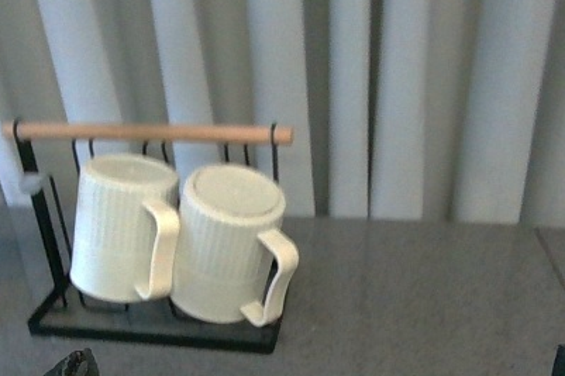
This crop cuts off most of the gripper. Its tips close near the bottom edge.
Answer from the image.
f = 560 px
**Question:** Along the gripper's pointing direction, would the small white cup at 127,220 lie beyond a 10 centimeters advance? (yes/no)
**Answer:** Yes.

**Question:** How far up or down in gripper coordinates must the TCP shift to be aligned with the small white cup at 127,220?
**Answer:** Down: 12.9 centimeters.

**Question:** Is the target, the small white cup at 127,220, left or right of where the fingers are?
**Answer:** Left.

